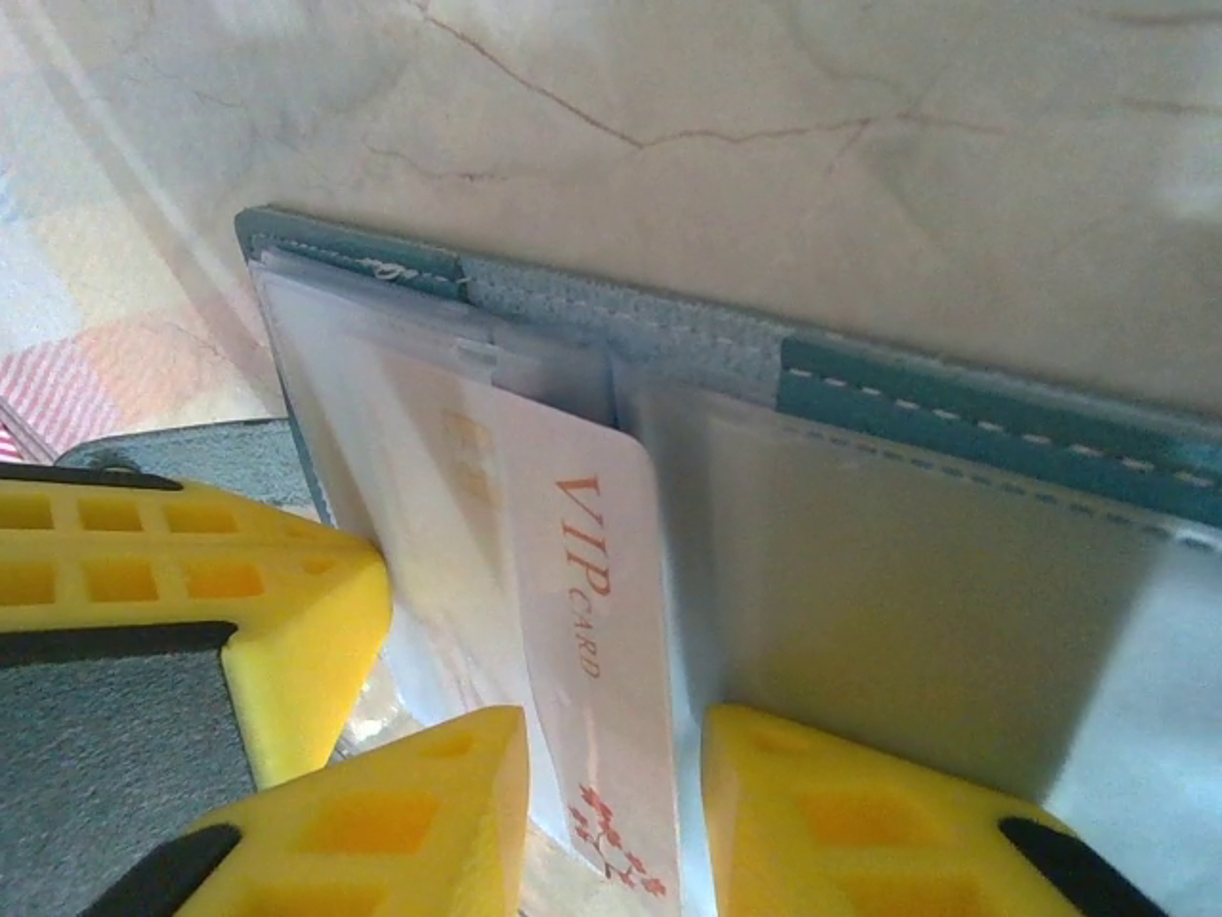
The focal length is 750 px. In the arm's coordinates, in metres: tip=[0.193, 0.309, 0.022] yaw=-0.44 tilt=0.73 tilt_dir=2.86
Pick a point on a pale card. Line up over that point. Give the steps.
Pale card: pixel (594, 595)
Where the gripper would land: (627, 731)
Gap right in the image ≈ -0.005 m
Gap up in the image ≈ 0.021 m
Image right, in the arm's axes = (cos(yaw), sin(yaw)) = (cos(-0.44), sin(-0.44)) = (0.905, -0.426)
Image up, in the arm's axes = (-sin(yaw), cos(yaw)) = (0.426, 0.905)
Move = gap right · image right + gap up · image up = -0.005 · (0.905, -0.426) + 0.021 · (0.426, 0.905) = (0.004, 0.021) m
Target = tip + move = (0.193, 0.309) + (0.004, 0.021) = (0.197, 0.330) m
Length of the move = √(0.004² + 0.021²) = 0.021 m
Already lined up (within 0.02 m)? 0.021 ≥ 0.02, so no
